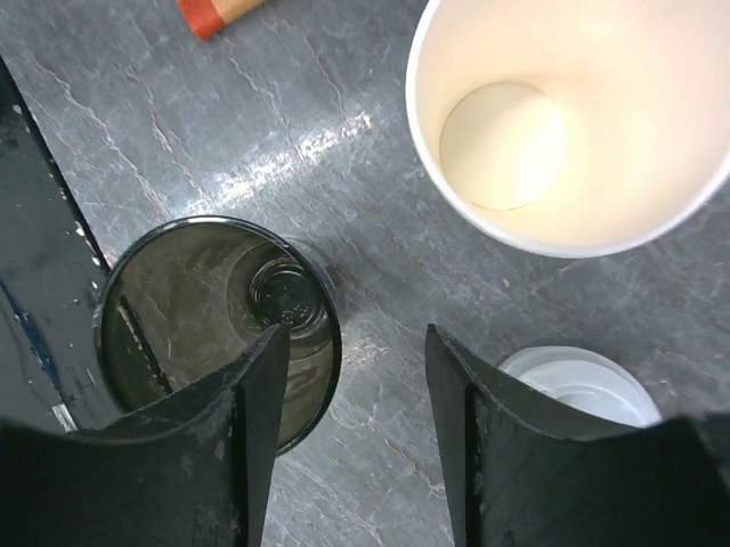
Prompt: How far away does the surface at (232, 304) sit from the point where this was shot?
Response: Approximately 22.5cm.

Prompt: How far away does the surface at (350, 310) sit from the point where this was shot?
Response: Approximately 24.1cm.

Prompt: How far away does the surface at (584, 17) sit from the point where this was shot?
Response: Approximately 14.7cm.

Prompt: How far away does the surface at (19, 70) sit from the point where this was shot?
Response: Approximately 24.7cm.

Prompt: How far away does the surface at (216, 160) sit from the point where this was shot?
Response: Approximately 24.0cm.

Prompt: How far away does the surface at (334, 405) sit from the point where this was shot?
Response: Approximately 24.9cm.

